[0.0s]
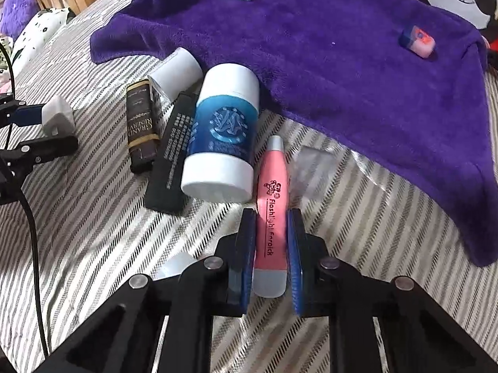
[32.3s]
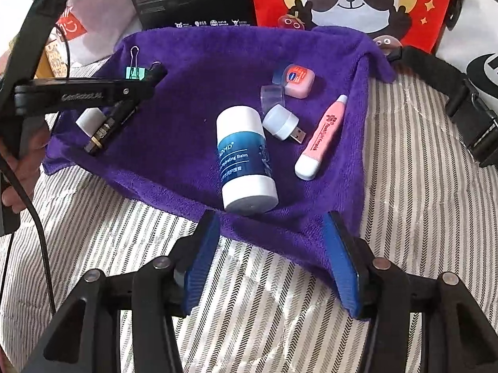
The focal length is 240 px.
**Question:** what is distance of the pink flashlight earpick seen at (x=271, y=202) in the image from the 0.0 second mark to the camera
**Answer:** The camera is separated from the pink flashlight earpick seen at (x=271, y=202) in the image from the 0.0 second mark by 12.0 cm.

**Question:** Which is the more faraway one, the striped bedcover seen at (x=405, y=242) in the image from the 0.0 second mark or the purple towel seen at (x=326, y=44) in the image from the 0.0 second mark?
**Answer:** Of the pair the striped bedcover seen at (x=405, y=242) in the image from the 0.0 second mark and the purple towel seen at (x=326, y=44) in the image from the 0.0 second mark, the one farther out is the purple towel.

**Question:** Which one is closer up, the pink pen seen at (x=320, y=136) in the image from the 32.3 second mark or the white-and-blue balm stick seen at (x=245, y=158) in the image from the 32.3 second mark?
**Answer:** Of the pink pen seen at (x=320, y=136) in the image from the 32.3 second mark and the white-and-blue balm stick seen at (x=245, y=158) in the image from the 32.3 second mark, the shallower in depth is the white-and-blue balm stick.

